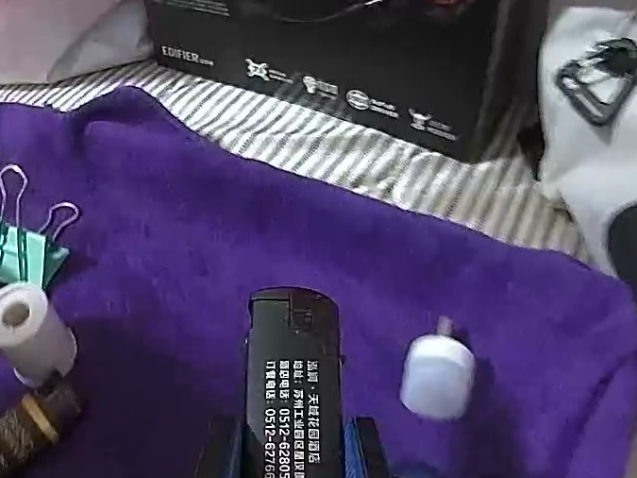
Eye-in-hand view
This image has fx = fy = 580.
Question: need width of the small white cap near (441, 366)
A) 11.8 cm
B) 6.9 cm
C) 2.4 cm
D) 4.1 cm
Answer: C) 2.4 cm

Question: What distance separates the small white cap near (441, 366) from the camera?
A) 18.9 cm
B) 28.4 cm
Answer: A) 18.9 cm

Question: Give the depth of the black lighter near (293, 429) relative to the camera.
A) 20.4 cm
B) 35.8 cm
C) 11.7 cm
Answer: C) 11.7 cm

